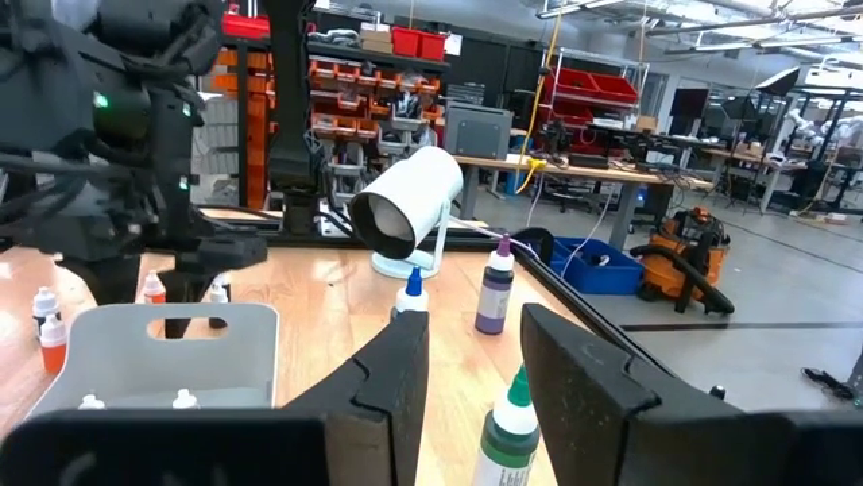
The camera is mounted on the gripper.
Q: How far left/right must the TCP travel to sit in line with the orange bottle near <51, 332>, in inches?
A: Left 12.6 inches.
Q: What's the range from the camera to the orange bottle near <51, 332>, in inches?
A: 13.9 inches.
